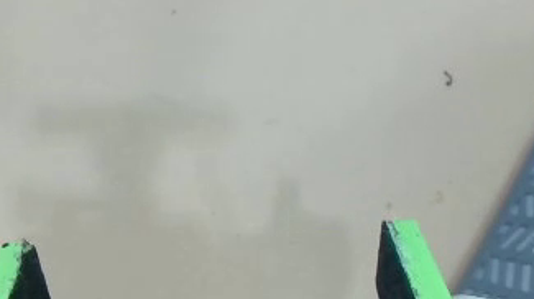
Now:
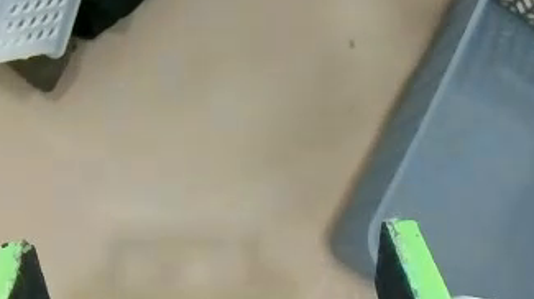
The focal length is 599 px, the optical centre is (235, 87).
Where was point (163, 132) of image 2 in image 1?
[91, 237]
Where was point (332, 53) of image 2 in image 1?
[414, 97]
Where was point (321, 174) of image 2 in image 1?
out of view
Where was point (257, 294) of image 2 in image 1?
out of view
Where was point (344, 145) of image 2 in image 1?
hidden
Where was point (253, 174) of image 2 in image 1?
out of view
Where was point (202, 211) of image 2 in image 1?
out of view
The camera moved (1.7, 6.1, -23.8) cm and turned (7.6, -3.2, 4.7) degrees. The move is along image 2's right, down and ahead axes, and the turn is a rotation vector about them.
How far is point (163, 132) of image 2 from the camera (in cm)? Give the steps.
Match in image 1: (91, 237)
Lens distortion: too large to triangulate
Depth by eye: about 46.5 cm
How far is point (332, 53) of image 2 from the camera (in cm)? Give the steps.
Match in image 1: (414, 97)
Lens distortion: too large to triangulate
Depth by eye: about 49.8 cm
